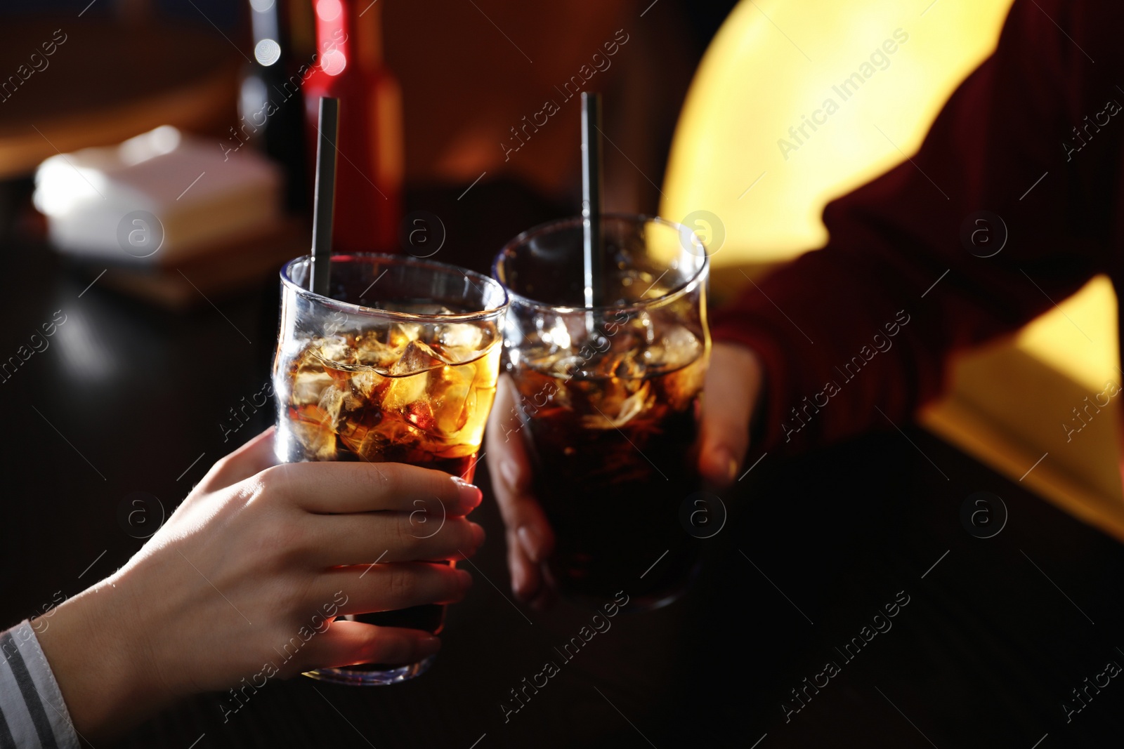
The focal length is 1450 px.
What's the actual width across the black drinking straw @ (590, 194)? In millimetres, please. No need to be exact.
7 mm
Longest visible extent of the glass rim @ (396, 314)?
A) 78 mm
B) 38 mm
C) 335 mm
D) 162 mm
A)
Can you estimate how far the glass rim @ (396, 314) is from the black drinking straw @ (590, 194)?
A) 121 mm
B) 426 mm
C) 185 mm
D) 280 mm
A)
Which sits closer to the camera, the black drinking straw @ (590, 194) or the glass rim @ (396, 314), in this frame?
A) the black drinking straw
B) the glass rim
B)
